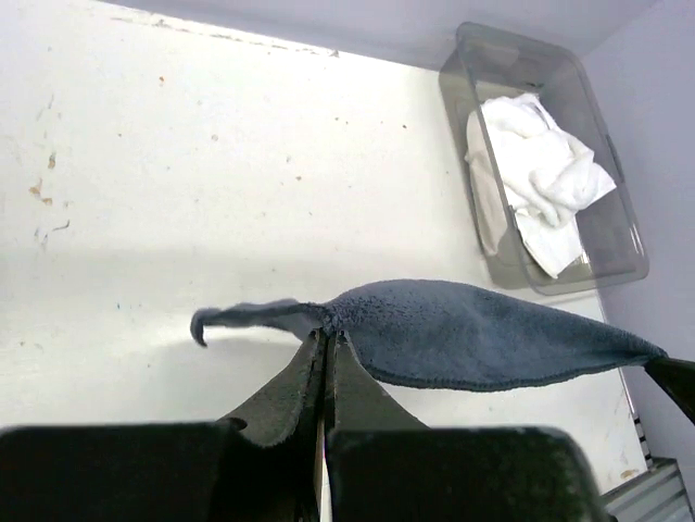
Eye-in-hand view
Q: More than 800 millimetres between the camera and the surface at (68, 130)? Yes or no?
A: no
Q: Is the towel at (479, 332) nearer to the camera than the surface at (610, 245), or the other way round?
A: the towel at (479, 332)
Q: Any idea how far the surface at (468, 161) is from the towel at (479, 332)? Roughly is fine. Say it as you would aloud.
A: four hundred ninety-nine millimetres
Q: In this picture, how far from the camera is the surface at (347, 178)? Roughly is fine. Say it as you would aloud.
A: five hundred sixty-one millimetres
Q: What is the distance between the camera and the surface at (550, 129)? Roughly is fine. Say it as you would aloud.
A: seven hundred seventeen millimetres
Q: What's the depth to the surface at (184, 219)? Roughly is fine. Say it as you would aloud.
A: four hundred forty-nine millimetres
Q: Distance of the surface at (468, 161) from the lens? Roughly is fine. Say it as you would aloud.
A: six hundred sixty-three millimetres
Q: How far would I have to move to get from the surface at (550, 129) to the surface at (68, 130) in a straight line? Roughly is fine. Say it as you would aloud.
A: six hundred ninety-five millimetres
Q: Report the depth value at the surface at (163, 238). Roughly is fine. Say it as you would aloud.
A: four hundred thirty-four millimetres
